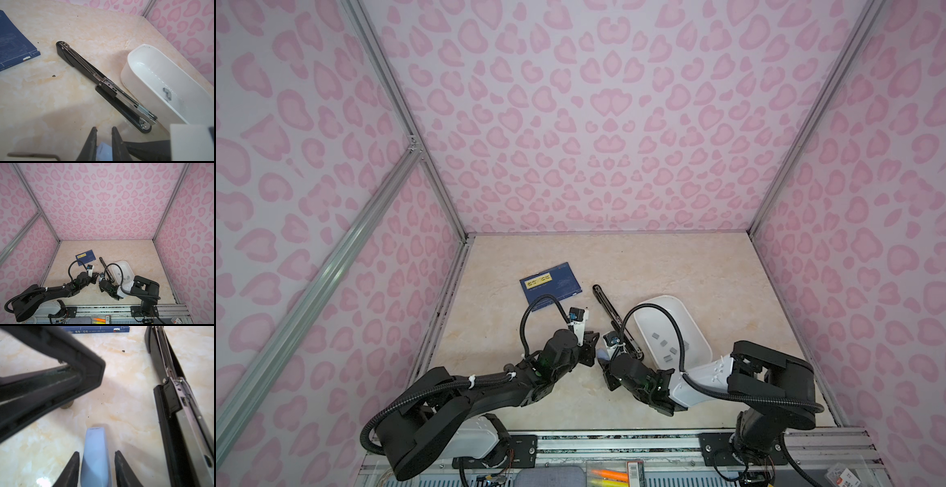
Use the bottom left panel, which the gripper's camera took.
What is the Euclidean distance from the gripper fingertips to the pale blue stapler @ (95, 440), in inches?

0.6 in

